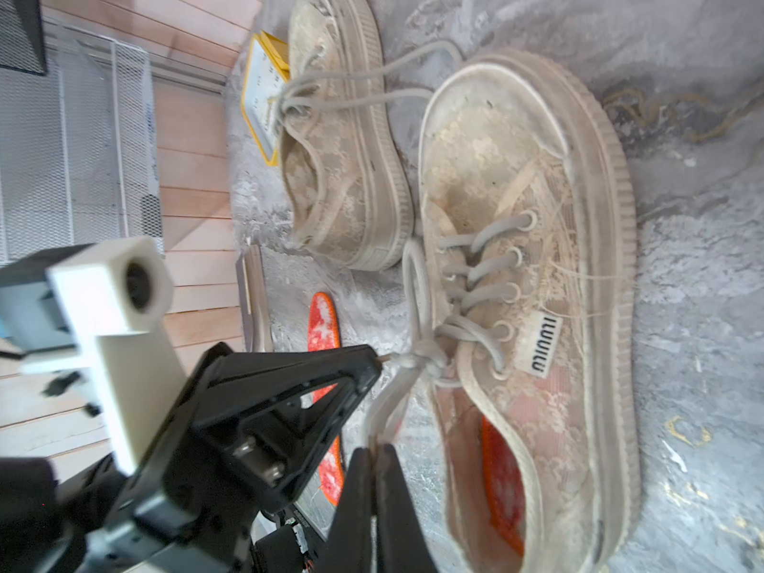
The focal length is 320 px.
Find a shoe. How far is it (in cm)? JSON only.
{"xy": [344, 180], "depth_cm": 23.5}
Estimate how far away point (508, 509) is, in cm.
16.5
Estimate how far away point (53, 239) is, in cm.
47.4
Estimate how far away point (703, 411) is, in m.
0.14
